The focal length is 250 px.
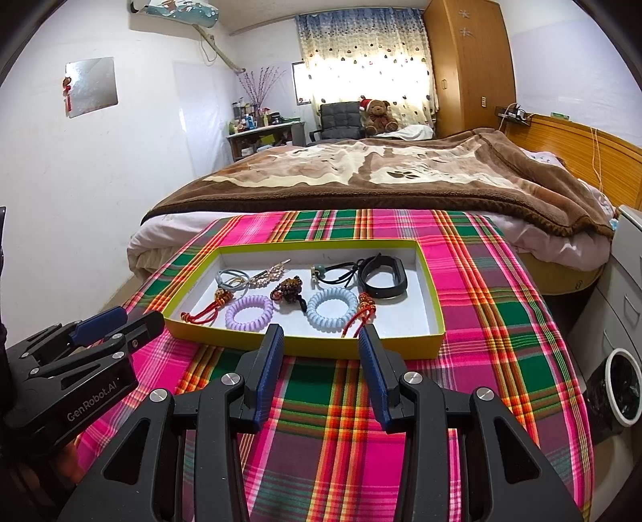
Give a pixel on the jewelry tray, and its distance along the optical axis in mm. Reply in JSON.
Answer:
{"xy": [435, 309], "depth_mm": 202}

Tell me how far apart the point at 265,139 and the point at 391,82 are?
148.7 centimetres

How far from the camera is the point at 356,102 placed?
6.823ft

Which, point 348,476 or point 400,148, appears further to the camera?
point 400,148

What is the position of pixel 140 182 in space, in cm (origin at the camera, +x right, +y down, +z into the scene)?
(-119.0, -58.1, 124.7)

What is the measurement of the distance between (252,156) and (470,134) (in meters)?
1.56

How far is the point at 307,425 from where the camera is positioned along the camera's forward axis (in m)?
0.16

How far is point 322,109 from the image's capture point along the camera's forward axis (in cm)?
220.6

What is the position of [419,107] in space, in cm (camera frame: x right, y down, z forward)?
(103.5, -167.2, 200.1)

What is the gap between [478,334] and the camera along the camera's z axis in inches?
7.67

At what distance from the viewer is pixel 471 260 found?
28.7 cm

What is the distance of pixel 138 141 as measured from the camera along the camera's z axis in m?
1.15

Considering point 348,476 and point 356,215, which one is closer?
point 348,476

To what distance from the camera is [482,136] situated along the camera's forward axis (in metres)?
1.24

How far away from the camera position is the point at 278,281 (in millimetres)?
302

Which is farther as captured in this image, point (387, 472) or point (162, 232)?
point (162, 232)

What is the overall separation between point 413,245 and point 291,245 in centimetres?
15.4

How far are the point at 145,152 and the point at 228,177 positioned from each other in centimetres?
97.3
